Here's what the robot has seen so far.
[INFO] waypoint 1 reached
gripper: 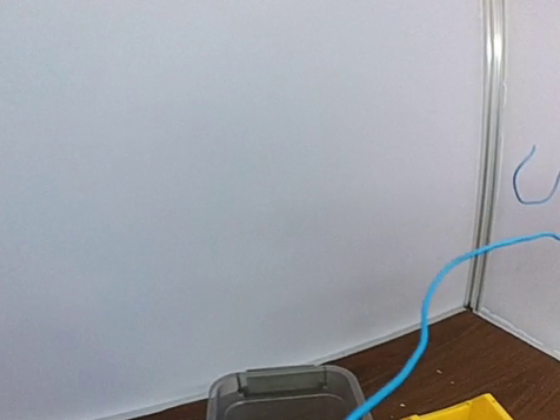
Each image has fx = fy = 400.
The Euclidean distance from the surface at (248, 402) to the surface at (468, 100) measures 679 millimeters.
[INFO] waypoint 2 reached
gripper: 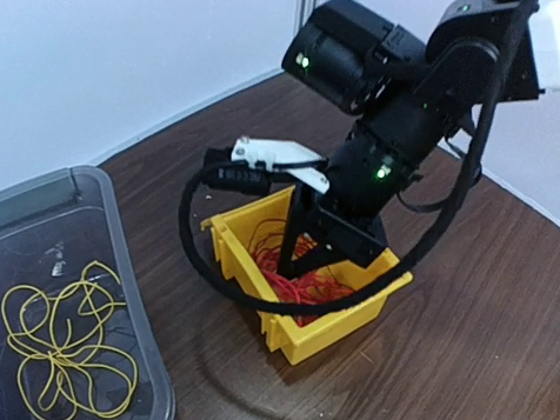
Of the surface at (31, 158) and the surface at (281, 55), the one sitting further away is the surface at (281, 55).
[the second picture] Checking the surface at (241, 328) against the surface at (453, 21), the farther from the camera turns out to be the surface at (241, 328).
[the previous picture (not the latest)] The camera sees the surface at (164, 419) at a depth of 532 millimeters.
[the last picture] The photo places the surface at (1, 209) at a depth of 286 millimeters.
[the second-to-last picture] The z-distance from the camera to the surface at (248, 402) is 445 millimeters.
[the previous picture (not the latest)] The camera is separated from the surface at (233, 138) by 552 millimeters.
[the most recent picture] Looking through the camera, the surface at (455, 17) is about 192 millimeters away.
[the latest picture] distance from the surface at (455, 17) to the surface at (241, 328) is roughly 309 millimeters
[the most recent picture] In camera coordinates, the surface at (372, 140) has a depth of 267 millimeters.
